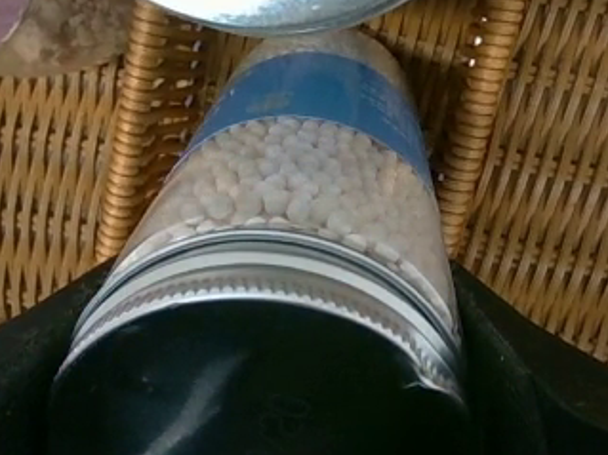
the spot at pixel [450, 178] distance from lens:
7 in
depth reading for the spot at pixel [357, 136]:
5 in
the spot at pixel [153, 356] range from camera:
4 in
farther from camera (the spot at pixel [225, 343] vs the spot at pixel [23, 4]):
the spot at pixel [23, 4]
real distance the spot at pixel [357, 136] to the spot at pixel [23, 4]:
3 in
the spot at pixel [243, 318] camera range:
3 in
the spot at pixel [546, 406] depth estimate:
3 in
